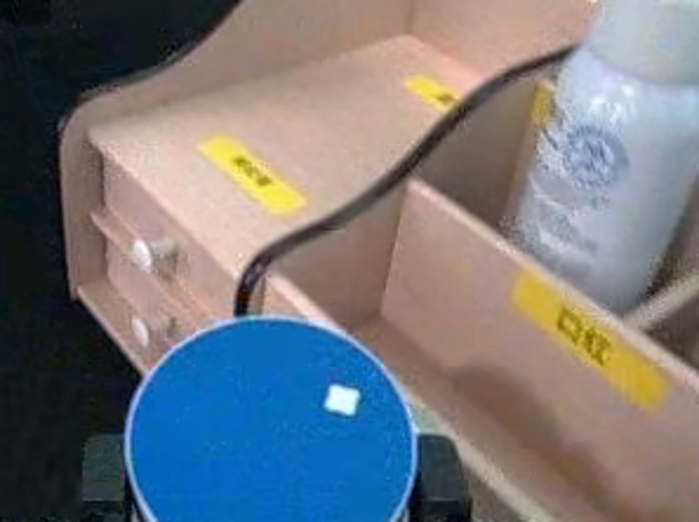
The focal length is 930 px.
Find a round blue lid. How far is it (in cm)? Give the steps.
Pixel: (271, 436)
Edge pixels: (125, 447), (415, 447)
Span in pixels = 415 - 125 = 290 px
Real span ≈ 4.6 cm
Depth = focal length × real span / span in pixels = 930 × 4.6 / 290 = 14.8 cm
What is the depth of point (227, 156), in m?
0.345
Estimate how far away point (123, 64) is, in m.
0.574
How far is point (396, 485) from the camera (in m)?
0.143
